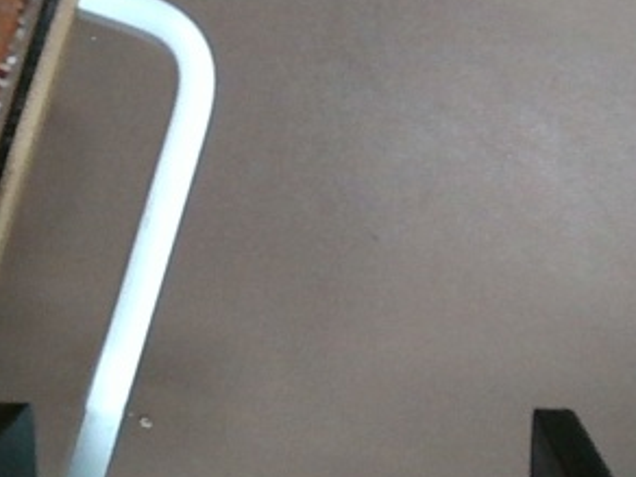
Input: Using depth, how far is the handle located at (144, 255) from the spot at (229, 364)? In mm, please.
Output: 50 mm
Input: How far away does the handle located at (144, 255) sit from the point where this was shot? In mm, please.
Output: 306 mm
Input: the depth at the spot at (212, 129)? In mm, please.
Output: 307 mm
Input: I want to know how far the spot at (493, 225) is from the spot at (528, 138). In mm, please.
Output: 37 mm
Input: how far is it the spot at (212, 129) to the spot at (373, 160)
In mm, please.
Output: 61 mm
Input: Give an estimate of the distance between the spot at (144, 247) and the spot at (1, 373). In mm, please.
Output: 65 mm
Input: the camera and the spot at (144, 247) less than 480 mm apart?
Output: yes
